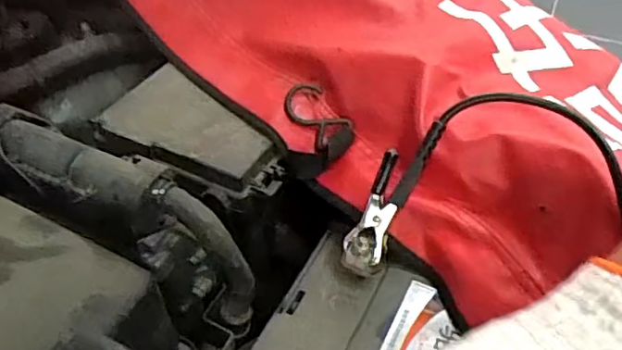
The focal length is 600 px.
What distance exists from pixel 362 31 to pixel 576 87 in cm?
16.7

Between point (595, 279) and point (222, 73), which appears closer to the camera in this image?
point (595, 279)

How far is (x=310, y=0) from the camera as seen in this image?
51.0 centimetres

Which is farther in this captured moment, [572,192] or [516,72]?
[516,72]

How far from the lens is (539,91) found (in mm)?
448

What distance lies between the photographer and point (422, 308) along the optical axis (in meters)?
0.39

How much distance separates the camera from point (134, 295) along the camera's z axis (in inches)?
14.04

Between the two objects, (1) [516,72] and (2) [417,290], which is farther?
(1) [516,72]

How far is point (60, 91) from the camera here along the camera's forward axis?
0.54 metres

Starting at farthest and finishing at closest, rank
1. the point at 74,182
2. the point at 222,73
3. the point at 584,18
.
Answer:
the point at 584,18 → the point at 222,73 → the point at 74,182

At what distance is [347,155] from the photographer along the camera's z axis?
0.45 metres

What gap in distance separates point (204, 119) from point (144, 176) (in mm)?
83

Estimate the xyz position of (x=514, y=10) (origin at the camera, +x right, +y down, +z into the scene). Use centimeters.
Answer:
(15.7, -12.7, 46.7)

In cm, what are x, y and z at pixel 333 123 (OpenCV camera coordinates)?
(1.7, -4.0, 46.6)

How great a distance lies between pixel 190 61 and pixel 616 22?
4.735ft

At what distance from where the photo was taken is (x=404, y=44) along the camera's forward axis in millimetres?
455

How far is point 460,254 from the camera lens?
0.40 metres

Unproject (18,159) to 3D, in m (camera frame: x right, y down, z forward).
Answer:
(-0.212, -0.011, 0.438)

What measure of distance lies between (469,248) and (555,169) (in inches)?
2.87

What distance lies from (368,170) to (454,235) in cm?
7.8

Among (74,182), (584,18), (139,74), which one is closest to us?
(74,182)

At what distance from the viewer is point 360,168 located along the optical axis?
441mm

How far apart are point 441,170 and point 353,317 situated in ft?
0.38
